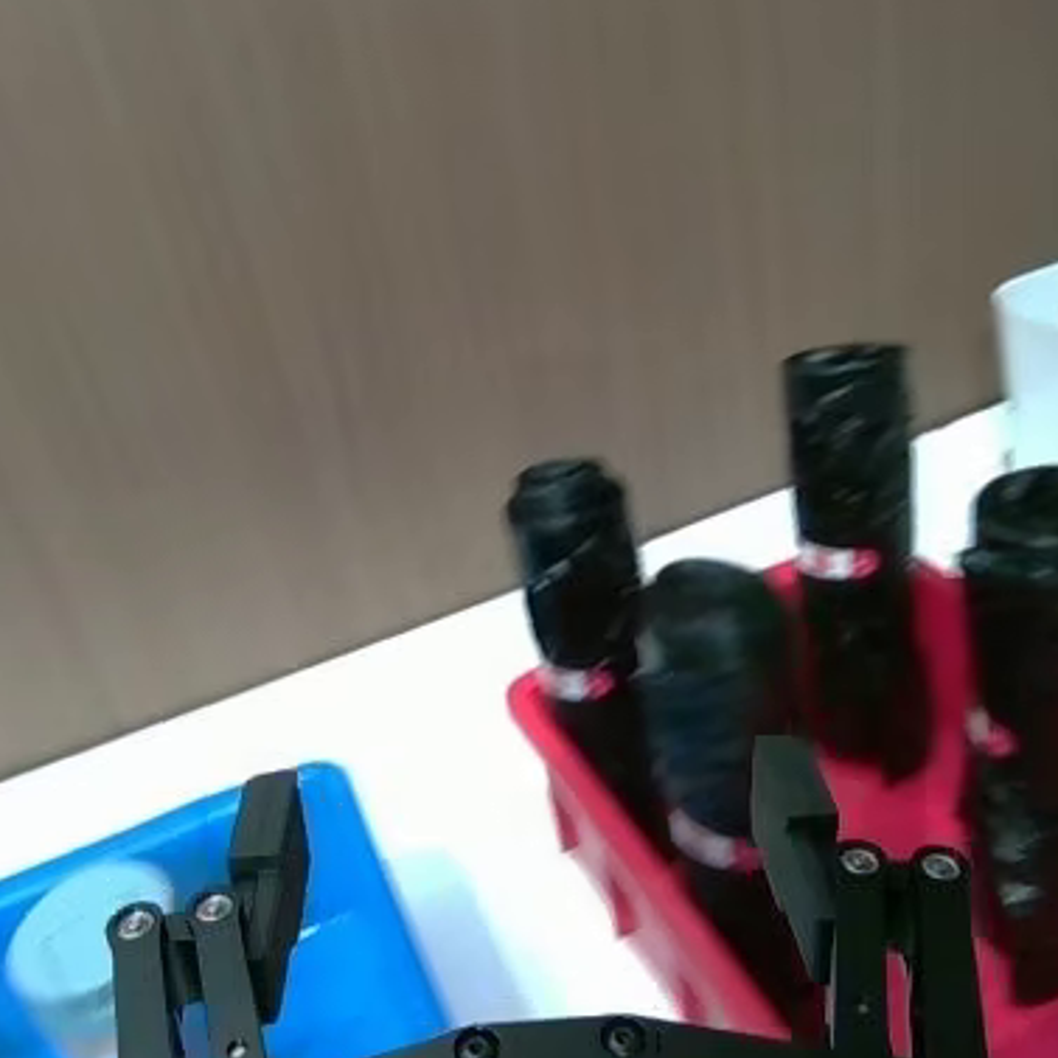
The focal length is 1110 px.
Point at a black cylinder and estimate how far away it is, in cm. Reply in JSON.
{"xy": [848, 388], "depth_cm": 38.7}
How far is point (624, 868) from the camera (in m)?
0.338
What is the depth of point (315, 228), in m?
0.506
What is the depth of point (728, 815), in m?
0.292
